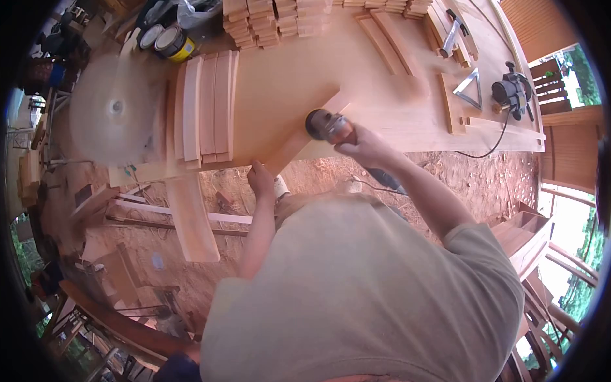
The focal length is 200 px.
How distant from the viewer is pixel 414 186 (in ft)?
1.15

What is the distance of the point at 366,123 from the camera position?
0.60 metres

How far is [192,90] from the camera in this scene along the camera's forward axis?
0.47 m

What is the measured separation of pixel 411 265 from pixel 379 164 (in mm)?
238

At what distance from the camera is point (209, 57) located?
1.579 feet

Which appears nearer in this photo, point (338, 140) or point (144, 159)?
point (338, 140)

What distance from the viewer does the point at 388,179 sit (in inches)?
18.07

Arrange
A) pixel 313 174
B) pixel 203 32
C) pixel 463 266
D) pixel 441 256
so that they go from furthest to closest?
1. pixel 313 174
2. pixel 203 32
3. pixel 441 256
4. pixel 463 266

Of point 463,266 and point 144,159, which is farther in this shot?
point 144,159

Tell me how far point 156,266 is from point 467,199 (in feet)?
9.25

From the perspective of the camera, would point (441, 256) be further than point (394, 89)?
No

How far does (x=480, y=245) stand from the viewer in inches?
8.00

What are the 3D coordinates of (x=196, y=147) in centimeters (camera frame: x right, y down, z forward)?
(-31.1, -12.1, 49.8)

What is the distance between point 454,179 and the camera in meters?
1.32

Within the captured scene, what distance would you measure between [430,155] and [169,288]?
2420mm

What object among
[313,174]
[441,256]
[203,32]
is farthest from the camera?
[313,174]

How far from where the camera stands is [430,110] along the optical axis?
526mm

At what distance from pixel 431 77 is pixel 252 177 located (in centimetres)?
67.1

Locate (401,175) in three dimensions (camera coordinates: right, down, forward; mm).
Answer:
(190, -30, 363)

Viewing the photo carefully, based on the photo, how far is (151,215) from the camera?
1.34 metres

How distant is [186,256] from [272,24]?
0.81 m

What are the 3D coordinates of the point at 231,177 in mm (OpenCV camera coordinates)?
(-525, -93, 1359)

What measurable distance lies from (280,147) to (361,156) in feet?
0.76
